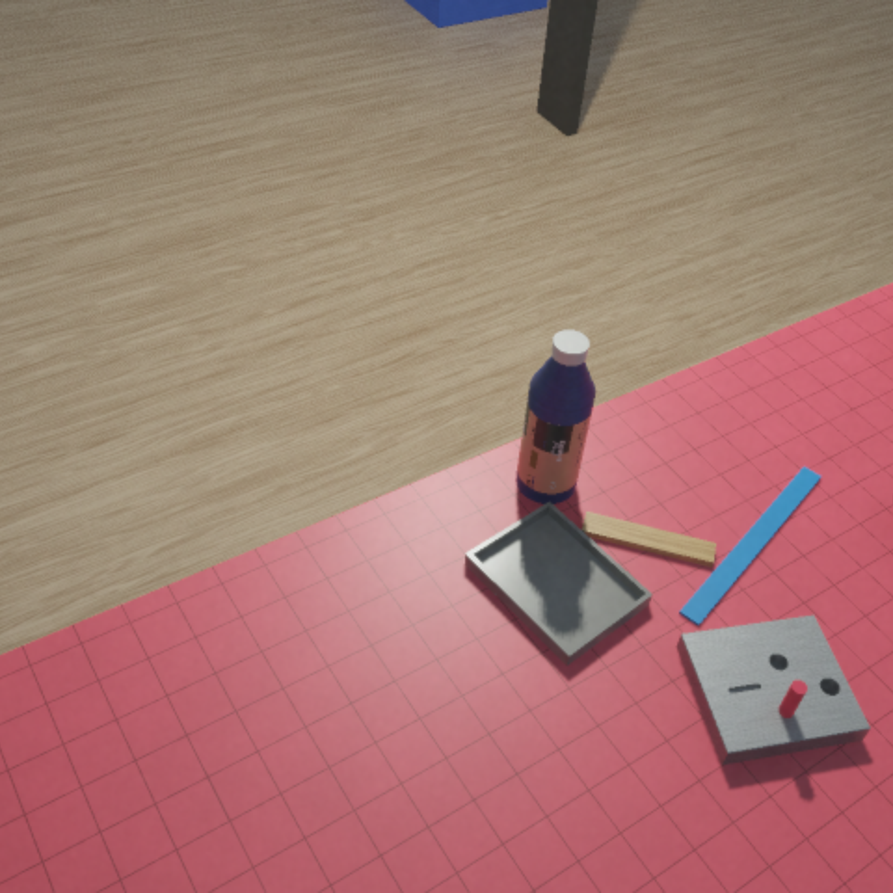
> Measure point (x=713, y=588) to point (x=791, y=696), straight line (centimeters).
14.1
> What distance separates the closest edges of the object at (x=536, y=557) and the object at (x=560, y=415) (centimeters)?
0.9
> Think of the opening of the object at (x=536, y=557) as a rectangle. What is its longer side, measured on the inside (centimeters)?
12.1
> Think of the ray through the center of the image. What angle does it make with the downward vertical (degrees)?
44
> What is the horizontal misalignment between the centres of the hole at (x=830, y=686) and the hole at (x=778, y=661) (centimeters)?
4.3
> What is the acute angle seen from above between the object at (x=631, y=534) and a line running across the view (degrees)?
16
